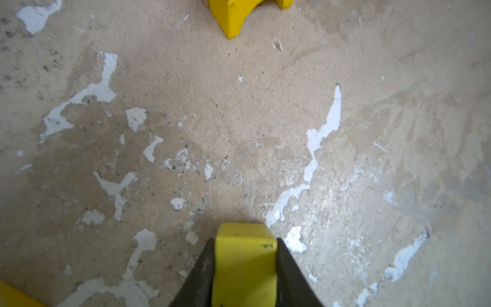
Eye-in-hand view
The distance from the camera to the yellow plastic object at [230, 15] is 109 mm.
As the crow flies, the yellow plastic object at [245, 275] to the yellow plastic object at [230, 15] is 138 mm.
